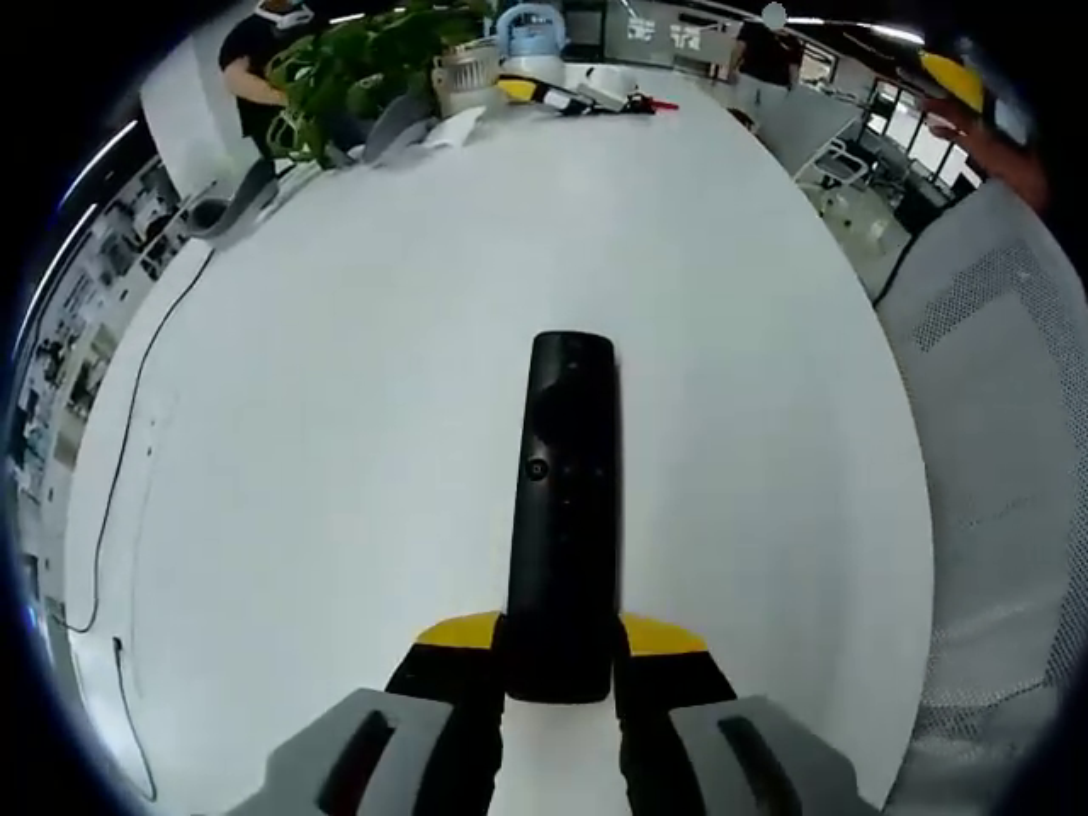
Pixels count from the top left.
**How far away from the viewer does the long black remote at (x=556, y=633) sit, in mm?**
roughly 99 mm

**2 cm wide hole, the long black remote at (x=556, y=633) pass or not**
no

